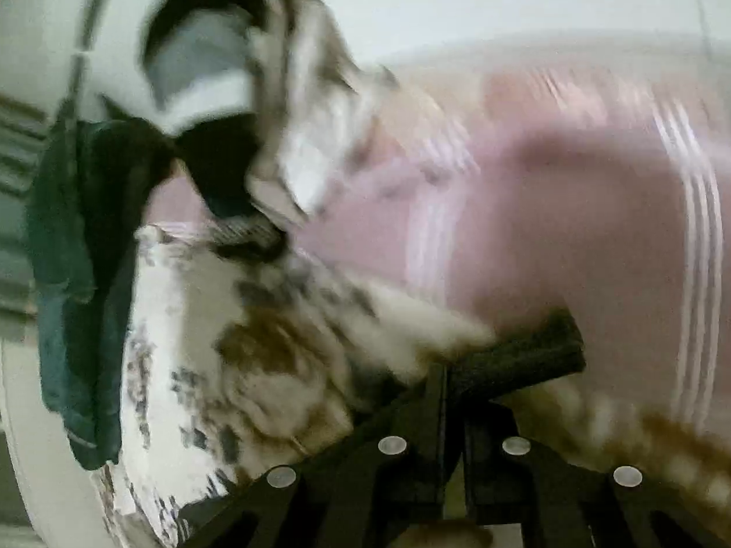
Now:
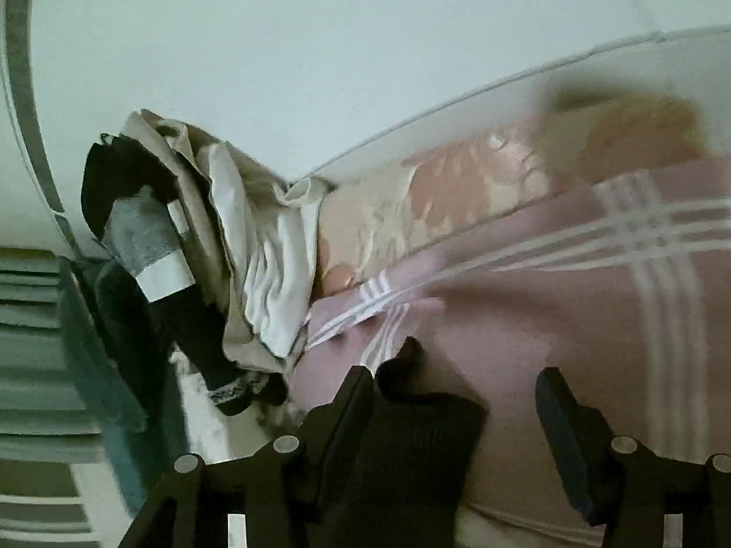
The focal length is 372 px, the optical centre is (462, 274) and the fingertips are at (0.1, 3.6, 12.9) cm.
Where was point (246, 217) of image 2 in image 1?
[313, 77]
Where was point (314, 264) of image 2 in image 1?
[360, 139]
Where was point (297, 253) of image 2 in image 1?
[348, 125]
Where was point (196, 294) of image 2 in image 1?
[242, 121]
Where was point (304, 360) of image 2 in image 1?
[332, 216]
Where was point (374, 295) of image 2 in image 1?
[443, 151]
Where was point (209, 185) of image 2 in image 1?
[295, 33]
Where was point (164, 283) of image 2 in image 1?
[218, 98]
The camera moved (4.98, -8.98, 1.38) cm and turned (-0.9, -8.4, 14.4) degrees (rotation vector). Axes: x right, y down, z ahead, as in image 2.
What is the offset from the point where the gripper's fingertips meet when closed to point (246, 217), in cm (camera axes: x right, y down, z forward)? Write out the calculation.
Same point in image 1: (313, 77)
Lens distortion: too large to triangulate
Estimated depth ≈ 24.7 cm
Right of the camera ≈ -16.6 cm
Down from the camera ≈ -4.4 cm
From the fingertips = (right, down, depth) − fingertips = (-16.6, -4.4, 24.7) − (0.1, 3.6, 12.9) = (-16.7, -8.0, 11.8) cm
Is that point where the fingertips would close? no
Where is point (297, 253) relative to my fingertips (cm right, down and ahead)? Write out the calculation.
Same point in image 1: (348, 125)
Lens distortion: too large to triangulate
Estimated depth ≈ 27.3 cm
Right of the camera ≈ -13.1 cm
Down from the camera ≈ -1.7 cm
From the fingertips = (right, down, depth) − fingertips = (-13.1, -1.7, 27.3) − (0.1, 3.6, 12.9) = (-13.2, -5.3, 14.4) cm
Is that point where the fingertips would close? no
